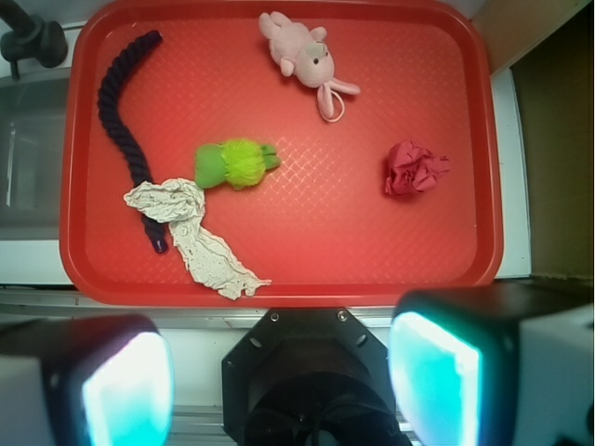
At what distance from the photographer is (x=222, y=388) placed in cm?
26.9

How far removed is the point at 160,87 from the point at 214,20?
0.089 m

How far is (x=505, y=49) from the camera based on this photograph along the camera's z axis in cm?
26.8

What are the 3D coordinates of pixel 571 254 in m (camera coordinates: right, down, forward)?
(0.264, 0.024, 0.256)

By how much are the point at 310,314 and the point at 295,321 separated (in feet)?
0.049

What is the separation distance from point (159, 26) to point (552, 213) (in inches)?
17.16

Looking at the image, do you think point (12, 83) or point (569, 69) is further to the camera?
point (12, 83)

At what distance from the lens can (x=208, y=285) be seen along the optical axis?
0.274 meters

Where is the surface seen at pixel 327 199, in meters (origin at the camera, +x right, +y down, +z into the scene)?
(0.043, -0.027, 0.294)

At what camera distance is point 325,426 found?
0.171 m

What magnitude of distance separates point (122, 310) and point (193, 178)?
0.144 metres

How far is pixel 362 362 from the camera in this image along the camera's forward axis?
26.5 cm

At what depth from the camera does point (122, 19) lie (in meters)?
0.300

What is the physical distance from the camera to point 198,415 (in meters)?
0.280

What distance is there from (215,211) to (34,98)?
0.762 feet

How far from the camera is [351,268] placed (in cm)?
29.2

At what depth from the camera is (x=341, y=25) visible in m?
0.305

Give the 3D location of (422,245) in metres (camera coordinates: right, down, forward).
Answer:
(0.136, 0.018, 0.295)

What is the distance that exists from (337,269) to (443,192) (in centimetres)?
13.2

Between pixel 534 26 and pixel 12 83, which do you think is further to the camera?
pixel 12 83
